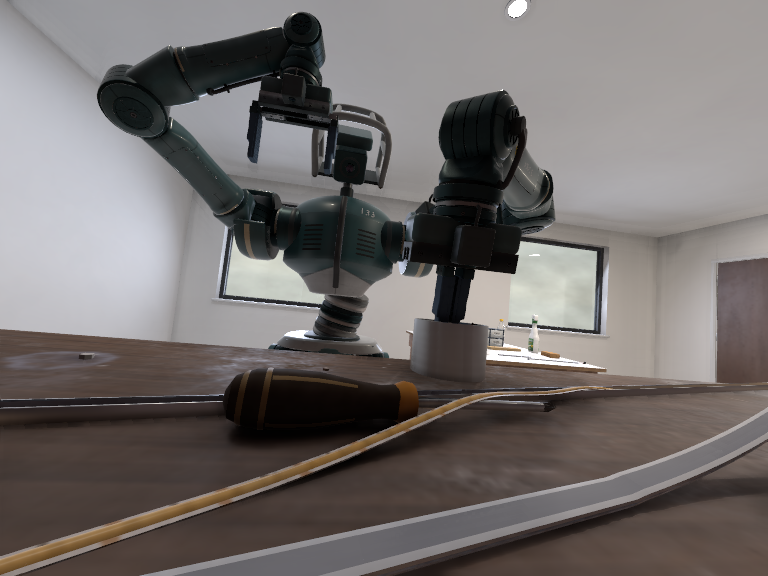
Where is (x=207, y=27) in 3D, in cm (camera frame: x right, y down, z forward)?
(-100.4, -148.2, 158.7)

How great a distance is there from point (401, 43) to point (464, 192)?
6.031ft

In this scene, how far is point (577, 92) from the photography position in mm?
1783

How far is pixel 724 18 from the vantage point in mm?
1295

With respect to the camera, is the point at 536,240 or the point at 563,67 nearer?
the point at 563,67

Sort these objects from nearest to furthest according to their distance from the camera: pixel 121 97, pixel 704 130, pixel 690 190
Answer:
pixel 121 97 → pixel 704 130 → pixel 690 190

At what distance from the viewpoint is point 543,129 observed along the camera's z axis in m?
2.154

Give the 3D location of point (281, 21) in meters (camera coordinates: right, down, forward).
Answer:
(-0.555, -1.443, 1.511)

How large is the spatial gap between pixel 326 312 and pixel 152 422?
2.166 ft

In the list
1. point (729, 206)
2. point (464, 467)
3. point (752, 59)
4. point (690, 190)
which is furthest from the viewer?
point (729, 206)

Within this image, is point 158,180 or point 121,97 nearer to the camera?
point 121,97

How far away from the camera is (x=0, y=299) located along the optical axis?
1.656 m

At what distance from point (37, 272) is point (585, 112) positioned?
12.639 feet

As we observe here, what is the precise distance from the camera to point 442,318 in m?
0.298

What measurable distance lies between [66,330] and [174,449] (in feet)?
9.876

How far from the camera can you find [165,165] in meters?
2.927

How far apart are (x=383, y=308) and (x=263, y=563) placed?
3626 mm

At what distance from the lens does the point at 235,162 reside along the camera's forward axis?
3.189m

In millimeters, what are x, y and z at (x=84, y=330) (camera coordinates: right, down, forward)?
(-2375, 337, 2212)

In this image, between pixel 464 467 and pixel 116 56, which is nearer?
pixel 464 467

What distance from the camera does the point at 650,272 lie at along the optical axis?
167.22 inches

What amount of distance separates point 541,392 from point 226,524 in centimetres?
22.4

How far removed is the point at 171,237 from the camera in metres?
3.145
